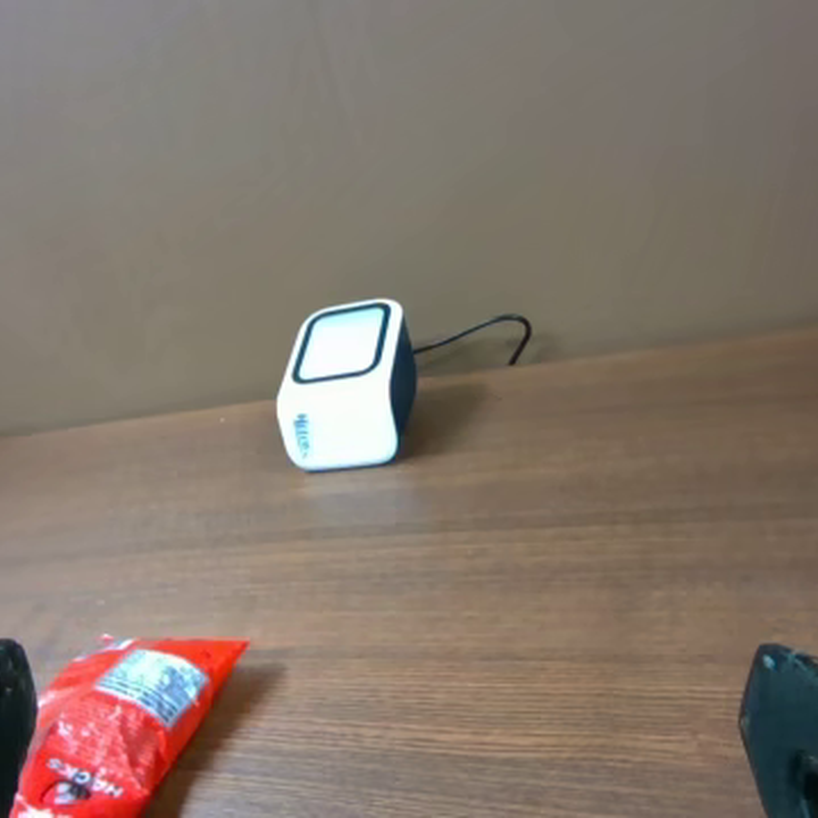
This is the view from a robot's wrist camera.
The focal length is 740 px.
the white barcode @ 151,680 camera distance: 34cm
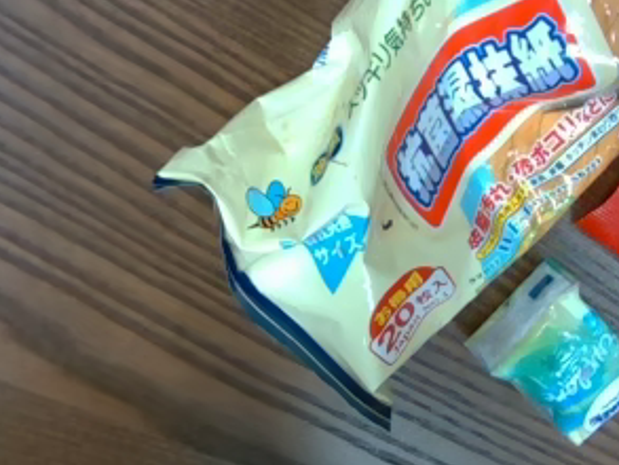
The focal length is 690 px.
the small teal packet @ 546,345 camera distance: 27cm
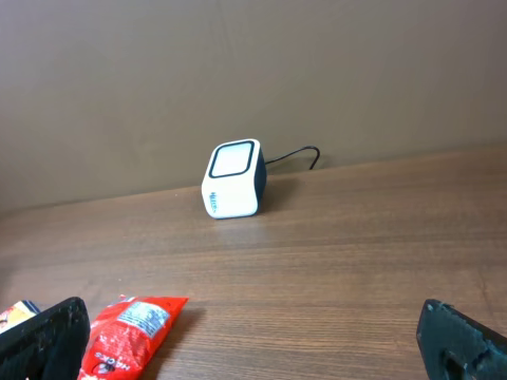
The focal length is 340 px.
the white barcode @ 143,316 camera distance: 34cm
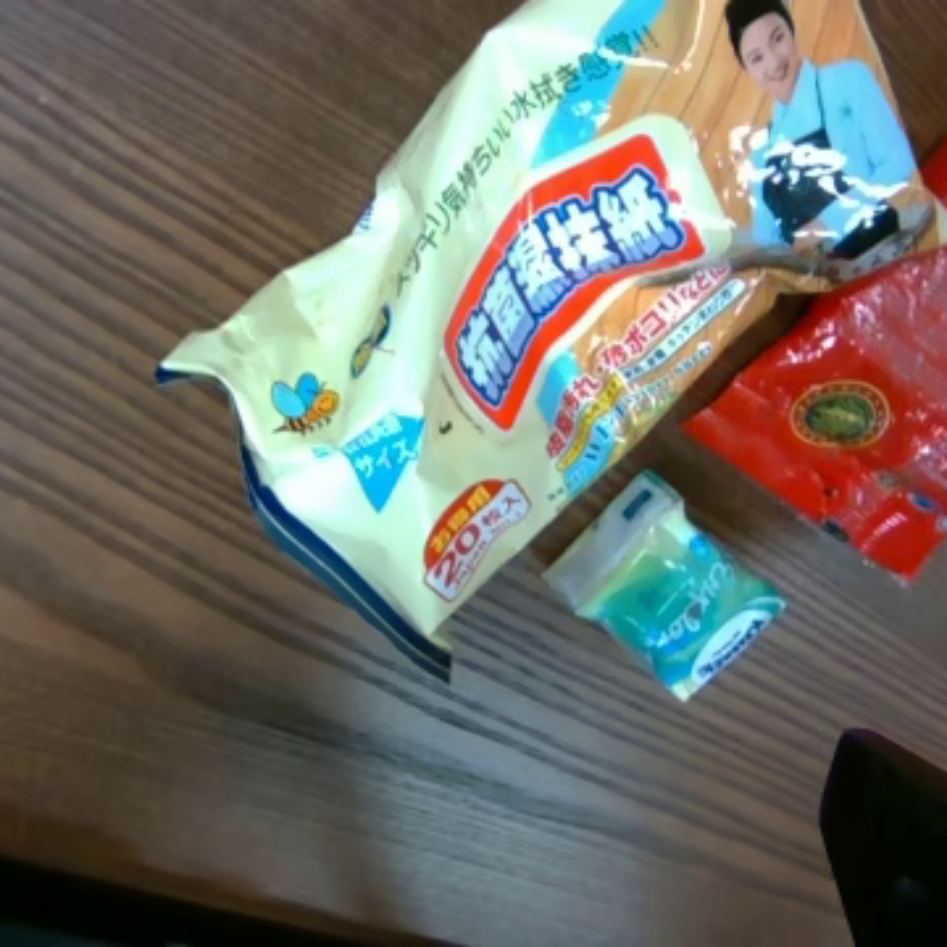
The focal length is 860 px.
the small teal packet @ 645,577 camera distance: 27cm
